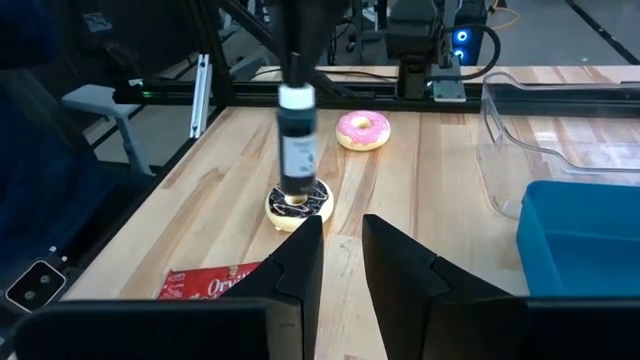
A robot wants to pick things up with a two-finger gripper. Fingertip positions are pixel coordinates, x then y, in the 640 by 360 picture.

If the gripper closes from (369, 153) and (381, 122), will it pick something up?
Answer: Yes

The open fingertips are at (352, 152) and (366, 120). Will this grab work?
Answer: Yes

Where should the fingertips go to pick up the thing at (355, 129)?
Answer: [[334, 136], [392, 134]]

